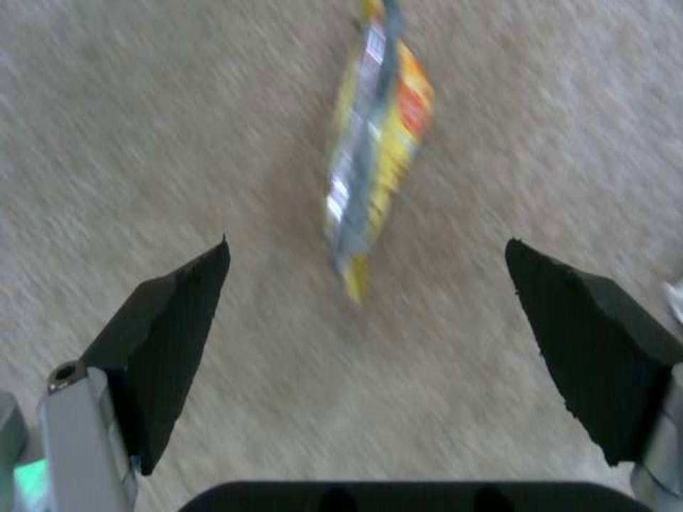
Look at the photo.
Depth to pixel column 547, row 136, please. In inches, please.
8.1 inches

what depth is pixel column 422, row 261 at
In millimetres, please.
193 millimetres

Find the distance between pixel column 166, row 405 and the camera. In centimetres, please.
8.5 centimetres

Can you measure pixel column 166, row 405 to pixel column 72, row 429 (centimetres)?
2.5 centimetres

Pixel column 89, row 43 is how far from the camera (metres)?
0.178 metres

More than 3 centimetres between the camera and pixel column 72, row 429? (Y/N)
Y

